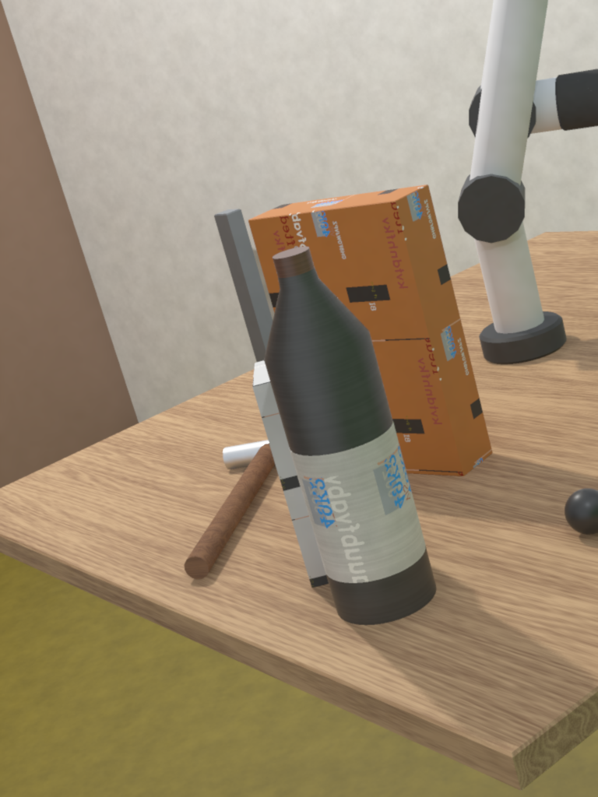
(1) Tell me the distance between the camera and the hammer seen at (x=232, y=505). Roughly is fine. Answer in a sentence.
Solution: It's 1.3 meters away.
(2) Tell me the distance between the camera and the ball seen at (x=582, y=510). Roughly is fine. Answer in a sentence.
Solution: It's 1.1 meters away.
(3) Tell me the distance between the camera and the bottle seen at (x=345, y=450). Roughly is fine. Answer in a sentence.
Solution: It's 1.0 meters away.
(4) Tell me the distance between the camera and the box seen at (x=399, y=310). Roughly is fine. Answer in a sentence.
Solution: It's 1.3 meters away.
